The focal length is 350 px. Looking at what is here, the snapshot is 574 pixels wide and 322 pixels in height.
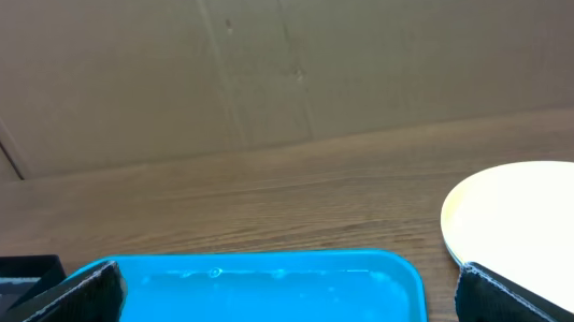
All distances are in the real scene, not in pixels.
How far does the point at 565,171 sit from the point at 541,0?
27.9cm

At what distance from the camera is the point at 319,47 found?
57.8 cm

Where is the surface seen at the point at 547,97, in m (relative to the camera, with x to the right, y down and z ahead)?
(0.397, -0.098, 0.523)

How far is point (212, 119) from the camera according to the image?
0.696 m

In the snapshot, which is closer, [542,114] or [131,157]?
[542,114]

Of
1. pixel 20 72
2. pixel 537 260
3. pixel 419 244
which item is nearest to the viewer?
pixel 537 260

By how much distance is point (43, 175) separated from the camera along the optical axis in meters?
0.910

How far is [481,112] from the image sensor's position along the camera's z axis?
55.8cm

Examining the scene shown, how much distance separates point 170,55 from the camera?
2.154 ft

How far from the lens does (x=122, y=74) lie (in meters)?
0.704

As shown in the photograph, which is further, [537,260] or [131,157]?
[131,157]

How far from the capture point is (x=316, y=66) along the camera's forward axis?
0.593 m

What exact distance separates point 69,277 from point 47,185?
0.489m

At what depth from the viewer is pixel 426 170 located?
467 millimetres

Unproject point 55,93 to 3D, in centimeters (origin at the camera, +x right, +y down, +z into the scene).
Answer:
(-51.9, -15.1, 77.3)

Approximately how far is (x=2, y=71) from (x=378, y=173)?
2.816 feet

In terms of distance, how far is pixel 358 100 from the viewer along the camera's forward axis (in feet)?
1.974

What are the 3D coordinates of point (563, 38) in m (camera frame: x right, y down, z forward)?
(0.392, -0.174, 0.484)

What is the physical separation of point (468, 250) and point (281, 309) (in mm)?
178

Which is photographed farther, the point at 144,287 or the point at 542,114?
the point at 542,114

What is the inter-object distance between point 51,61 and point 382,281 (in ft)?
2.597

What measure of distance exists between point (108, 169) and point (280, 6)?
56.0 centimetres

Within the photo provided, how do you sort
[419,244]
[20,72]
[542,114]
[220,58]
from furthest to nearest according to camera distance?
[20,72] → [220,58] → [542,114] → [419,244]
